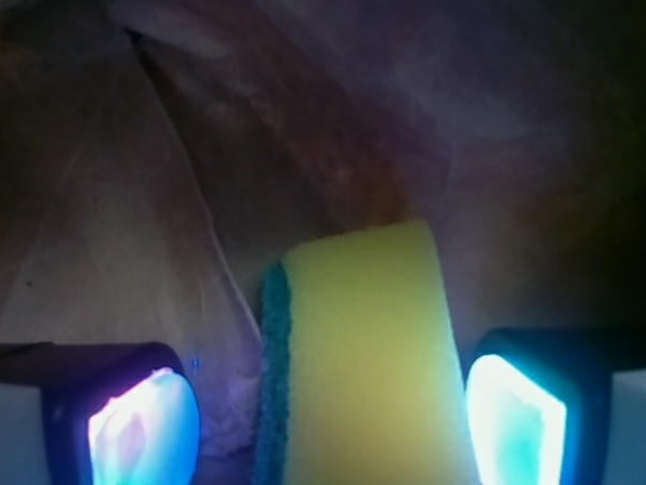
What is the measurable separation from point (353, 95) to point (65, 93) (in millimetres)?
69

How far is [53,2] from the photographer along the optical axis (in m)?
0.07

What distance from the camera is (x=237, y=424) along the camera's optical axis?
0.06 m

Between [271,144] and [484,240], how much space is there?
50 millimetres

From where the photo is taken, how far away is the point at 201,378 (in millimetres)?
65

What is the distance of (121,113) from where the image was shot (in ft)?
0.26

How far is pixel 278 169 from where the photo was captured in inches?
3.19

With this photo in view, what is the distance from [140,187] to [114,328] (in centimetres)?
3.0

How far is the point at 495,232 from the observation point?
0.07 m

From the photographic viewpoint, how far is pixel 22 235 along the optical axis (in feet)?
0.22

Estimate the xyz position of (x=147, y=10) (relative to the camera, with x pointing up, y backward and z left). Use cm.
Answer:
(4.6, -6.6, 3.4)

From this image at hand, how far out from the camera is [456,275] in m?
0.07

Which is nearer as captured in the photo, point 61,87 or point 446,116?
point 446,116

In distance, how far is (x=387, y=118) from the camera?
0.06 meters

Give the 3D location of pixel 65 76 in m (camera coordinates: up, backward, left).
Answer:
(0.040, -0.079, 0.062)

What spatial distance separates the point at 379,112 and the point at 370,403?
0.05m

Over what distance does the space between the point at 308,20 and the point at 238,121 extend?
0.04m

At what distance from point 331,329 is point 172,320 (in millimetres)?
34

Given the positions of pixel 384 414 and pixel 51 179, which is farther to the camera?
pixel 51 179

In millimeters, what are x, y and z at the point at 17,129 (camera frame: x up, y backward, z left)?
(26, -73, 69)
